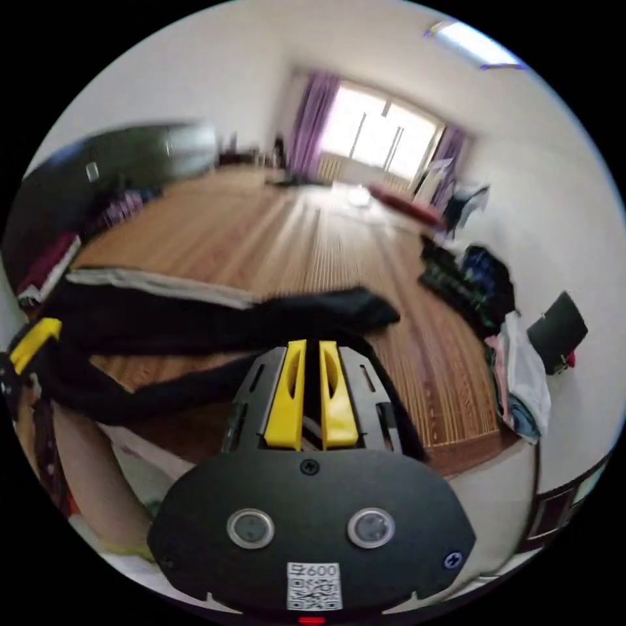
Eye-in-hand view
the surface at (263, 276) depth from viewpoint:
49 centimeters
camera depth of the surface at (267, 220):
71 centimeters
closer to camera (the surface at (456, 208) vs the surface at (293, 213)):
The surface at (293, 213)
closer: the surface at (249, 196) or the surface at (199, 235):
The surface at (199, 235)
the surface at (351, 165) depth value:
338 centimeters
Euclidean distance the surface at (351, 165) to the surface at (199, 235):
459 centimeters
